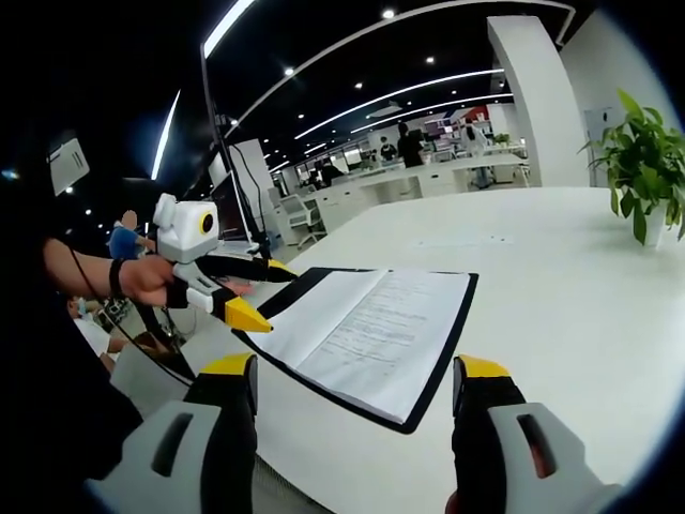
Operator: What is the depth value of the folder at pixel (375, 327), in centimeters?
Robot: I'd say 35.2 centimeters.
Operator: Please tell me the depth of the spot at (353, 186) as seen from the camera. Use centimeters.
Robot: Close to 282.2 centimeters.
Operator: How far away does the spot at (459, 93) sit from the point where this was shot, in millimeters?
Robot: About 4645 millimeters from the camera.
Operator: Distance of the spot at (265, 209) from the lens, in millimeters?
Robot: It's about 3880 millimeters away.
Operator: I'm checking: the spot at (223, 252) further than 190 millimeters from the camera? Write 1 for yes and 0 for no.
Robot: 1
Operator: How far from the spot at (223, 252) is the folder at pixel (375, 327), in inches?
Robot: Close to 10.1 inches.
